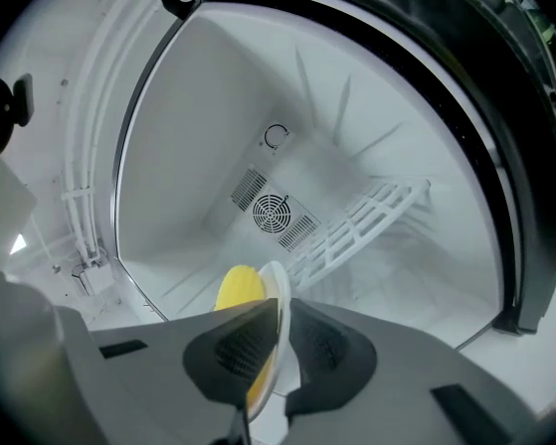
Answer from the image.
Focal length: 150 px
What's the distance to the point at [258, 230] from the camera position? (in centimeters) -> 33.4 cm
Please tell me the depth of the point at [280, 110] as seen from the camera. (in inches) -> 9.3 in
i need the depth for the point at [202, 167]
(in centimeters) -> 23.9 cm
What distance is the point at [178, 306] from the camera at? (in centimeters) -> 22.1 cm
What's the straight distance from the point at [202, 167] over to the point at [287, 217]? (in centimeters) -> 18.5 cm
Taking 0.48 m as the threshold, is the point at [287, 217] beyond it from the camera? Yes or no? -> No
